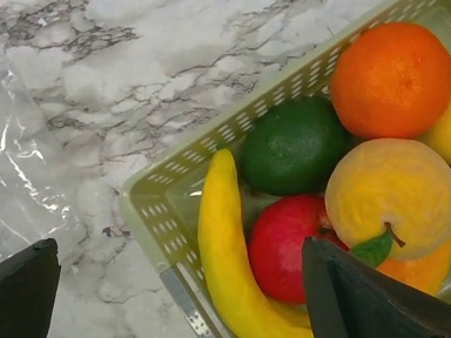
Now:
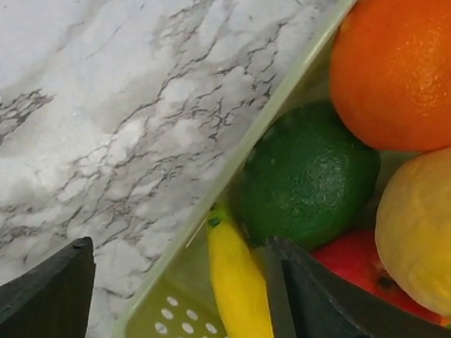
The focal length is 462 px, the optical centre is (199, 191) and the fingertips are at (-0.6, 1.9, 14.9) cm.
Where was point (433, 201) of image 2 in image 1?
[370, 157]
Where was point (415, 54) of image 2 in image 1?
[387, 63]
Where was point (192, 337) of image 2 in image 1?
[169, 231]
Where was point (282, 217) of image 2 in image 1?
[269, 156]
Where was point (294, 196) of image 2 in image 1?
[282, 143]
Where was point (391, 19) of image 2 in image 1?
[380, 41]
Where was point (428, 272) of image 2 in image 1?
[352, 199]
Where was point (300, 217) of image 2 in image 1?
[281, 159]
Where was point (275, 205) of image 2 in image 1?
[267, 146]
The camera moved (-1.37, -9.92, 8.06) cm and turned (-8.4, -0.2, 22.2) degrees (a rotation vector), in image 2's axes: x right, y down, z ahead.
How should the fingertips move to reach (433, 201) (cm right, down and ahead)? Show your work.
Same point in image 1: (370, 157)
Lens distortion: small
Corrected for the turn = (370, 157) rotated by (8.4, 0.2, -22.2) degrees = (338, 24)
Shift in y = 24 - 201 = -177 px
Pixels from centre = 24 - 191 = -167 px
Depth = (focal length * move down - pixels from centre * move ahead) / shift = (462 * (-9.92) - (-167) * 8.06) / (-177) = (-4583.04 - (-1346.02)) / (-177) = -3237.02 / (-177) = 18.3 cm
Right of the camera = (x - centre x) * depth / focal length = (433 - 199) * 18.3 / 462 = 9.3 cm
Down from the camera = (y - centre y) * depth / focal length = (201 - 191) * 18.3 / 462 = 0.4 cm
From the fingertips = (right, down, depth) - fingertips = (9.3, 0.4, 18.3) - (-0.6, 1.9, 14.9) = (9.9, -1.5, 3.4) cm
Between the fingers? no
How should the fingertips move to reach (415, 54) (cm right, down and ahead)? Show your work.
Same point in image 1: (387, 63)
Lens distortion: small
Corrected for the turn = (387, 63) rotated by (8.4, 0.2, -22.2) degrees = (321, -80)
Shift in y = -80 - 54 = -134 px
Pixels from centre = -80 - 191 = -271 px
Depth = (focal length * move down - pixels from centre * move ahead) / shift = (462 * (-9.92) - (-271) * 8.06) / (-134) = (-4583.04 - (-2184.26)) / (-134) = -2398.78 / (-134) = 17.9 cm
Right of the camera = (x - centre x) * depth / focal length = (415 - 199) * 17.9 / 462 = 8.4 cm
Down from the camera = (y - centre y) * depth / focal length = (54 - 191) * 17.9 / 462 = -5.3 cm
From the fingertips = (right, down, depth) - fingertips = (8.4, -5.3, 17.9) - (-0.6, 1.9, 14.9) = (9.0, -7.2, 3.0) cm
Between the fingers? no
